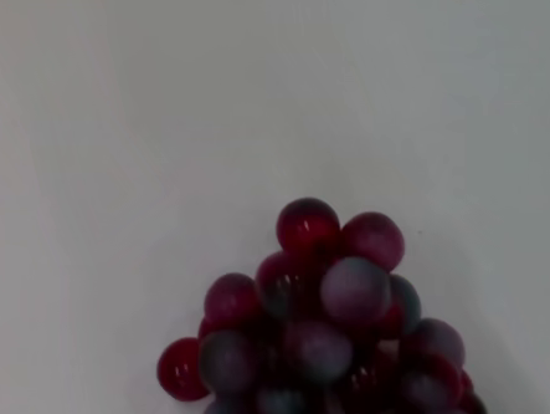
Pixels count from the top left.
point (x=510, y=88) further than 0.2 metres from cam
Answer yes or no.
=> Yes.
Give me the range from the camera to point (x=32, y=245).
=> ~0.290 metres.
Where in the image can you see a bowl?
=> This photo doesn't show any bowl.
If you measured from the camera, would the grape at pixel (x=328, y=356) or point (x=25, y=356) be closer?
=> The grape at pixel (x=328, y=356).
